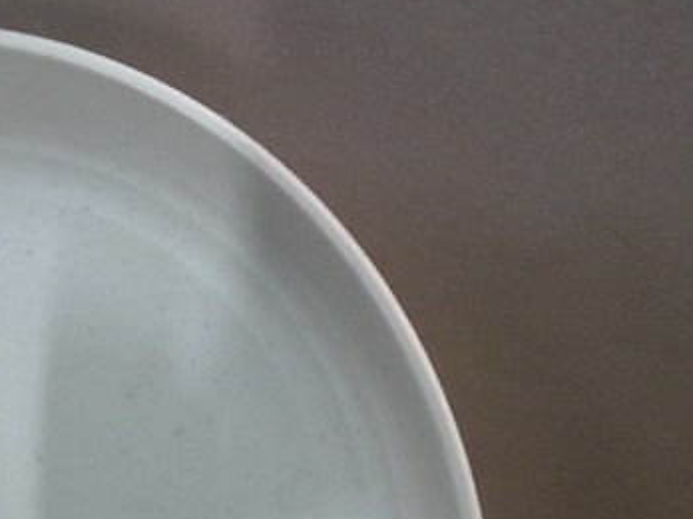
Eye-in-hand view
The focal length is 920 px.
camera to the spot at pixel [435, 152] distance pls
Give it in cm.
Roughly 17.7 cm
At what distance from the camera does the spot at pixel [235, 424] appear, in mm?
Roughly 175 mm
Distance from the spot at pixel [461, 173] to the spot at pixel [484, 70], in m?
Roughly 0.021 m
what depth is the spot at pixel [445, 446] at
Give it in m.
Roughly 0.149 m
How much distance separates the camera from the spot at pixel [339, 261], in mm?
Roughly 154 mm
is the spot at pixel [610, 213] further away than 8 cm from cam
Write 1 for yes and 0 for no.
1
